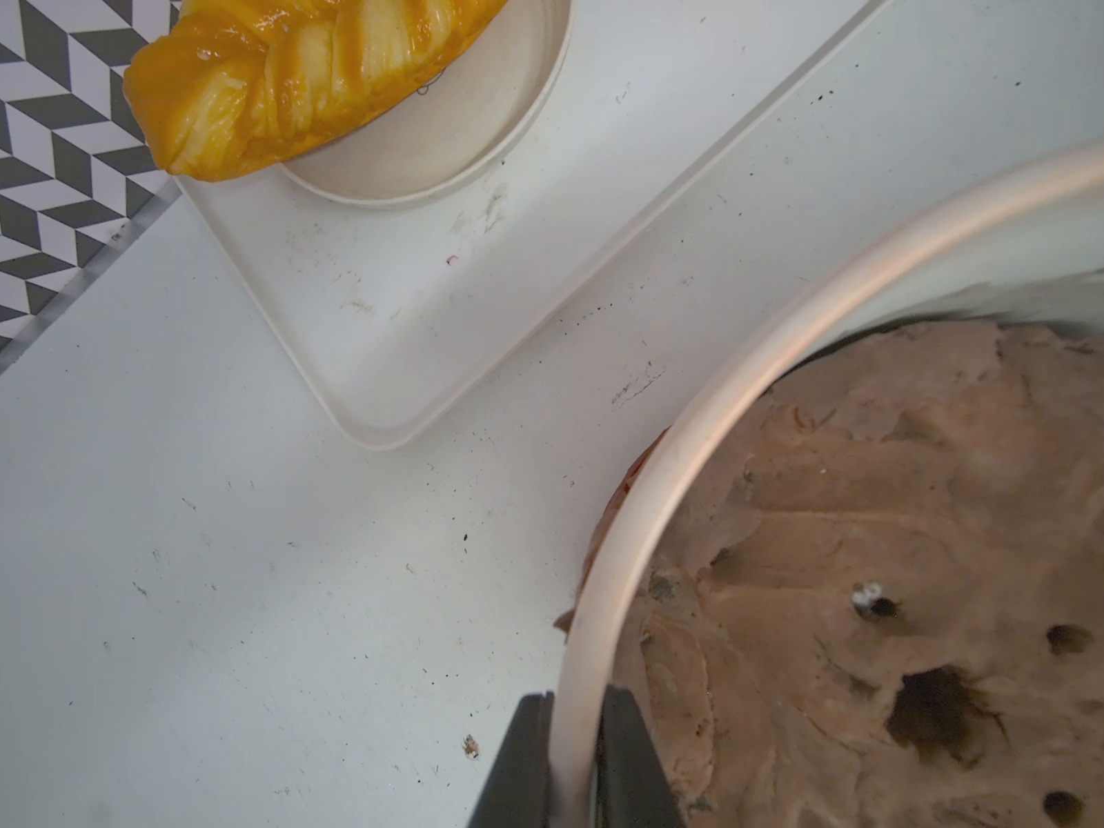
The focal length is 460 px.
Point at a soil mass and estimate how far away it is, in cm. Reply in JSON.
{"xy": [919, 502], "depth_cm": 10.8}
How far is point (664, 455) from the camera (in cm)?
7.8
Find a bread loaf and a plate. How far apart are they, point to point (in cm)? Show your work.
Bread loaf: pixel (289, 80), depth ~ 20.2 cm
Plate: pixel (488, 143), depth ~ 23.2 cm
Gap across the image ~ 8.5 cm
Depth gap = 23.2 - 20.2 = 3.0 cm
Distance = sqrt(gap across the image**2 + depth gap**2) = sqrt(8.5**2 + 3.0**2) = 9.0 cm
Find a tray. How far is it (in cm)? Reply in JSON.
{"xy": [417, 322], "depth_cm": 23.6}
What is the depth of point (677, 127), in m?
0.217
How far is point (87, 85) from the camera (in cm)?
25.8
